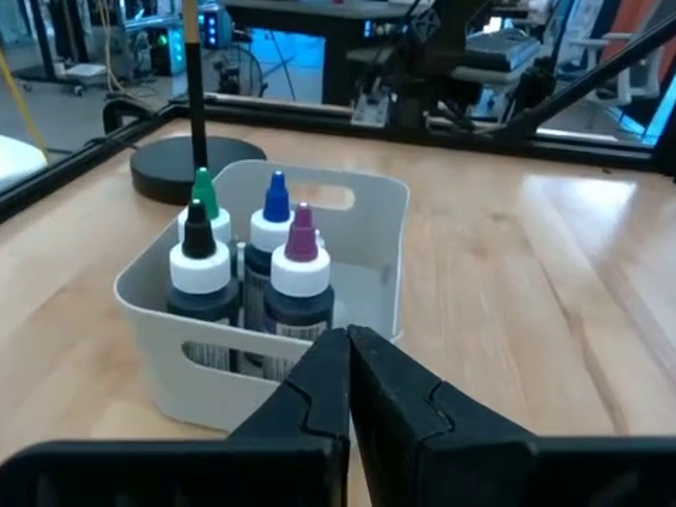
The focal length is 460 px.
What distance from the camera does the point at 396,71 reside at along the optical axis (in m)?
0.67

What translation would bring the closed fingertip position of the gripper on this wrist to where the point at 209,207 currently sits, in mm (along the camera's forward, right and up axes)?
(112, -65, 43)

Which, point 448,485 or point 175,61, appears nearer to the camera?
point 448,485

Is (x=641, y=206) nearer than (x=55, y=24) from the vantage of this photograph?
Yes

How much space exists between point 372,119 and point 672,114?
1.311 feet

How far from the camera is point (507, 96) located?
0.84 metres

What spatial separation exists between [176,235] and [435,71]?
499mm

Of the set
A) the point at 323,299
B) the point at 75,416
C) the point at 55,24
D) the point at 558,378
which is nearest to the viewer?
the point at 323,299

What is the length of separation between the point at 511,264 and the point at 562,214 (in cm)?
14.5

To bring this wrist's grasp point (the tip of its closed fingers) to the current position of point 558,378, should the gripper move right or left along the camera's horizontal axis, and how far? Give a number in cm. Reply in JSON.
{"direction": "right", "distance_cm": 14.0}

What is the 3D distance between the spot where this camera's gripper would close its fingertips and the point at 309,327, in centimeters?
10.0

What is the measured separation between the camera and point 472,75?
89.1cm

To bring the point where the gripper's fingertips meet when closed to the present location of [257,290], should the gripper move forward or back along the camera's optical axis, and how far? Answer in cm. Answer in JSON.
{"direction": "forward", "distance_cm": 12.9}

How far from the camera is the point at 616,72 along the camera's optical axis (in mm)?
622

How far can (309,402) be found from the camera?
0.07 m

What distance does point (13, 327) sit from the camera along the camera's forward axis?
0.942 ft

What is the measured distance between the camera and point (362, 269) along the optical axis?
382mm

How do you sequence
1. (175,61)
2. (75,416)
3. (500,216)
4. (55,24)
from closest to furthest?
(75,416) → (500,216) → (55,24) → (175,61)

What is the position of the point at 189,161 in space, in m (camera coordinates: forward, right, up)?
(0.492, -0.164, 0.102)

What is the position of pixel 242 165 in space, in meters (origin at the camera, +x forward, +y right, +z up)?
(0.352, -0.074, 0.069)

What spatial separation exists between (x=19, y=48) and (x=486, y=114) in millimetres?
5460

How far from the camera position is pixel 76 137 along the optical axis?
2.88 meters

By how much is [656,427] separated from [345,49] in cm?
97.2

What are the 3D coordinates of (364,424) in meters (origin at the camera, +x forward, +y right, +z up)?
(0.088, 0.005, -0.033)

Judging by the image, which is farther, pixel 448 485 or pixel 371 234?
pixel 371 234

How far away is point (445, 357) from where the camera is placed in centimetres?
30.9

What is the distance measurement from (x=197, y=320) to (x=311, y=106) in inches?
25.11
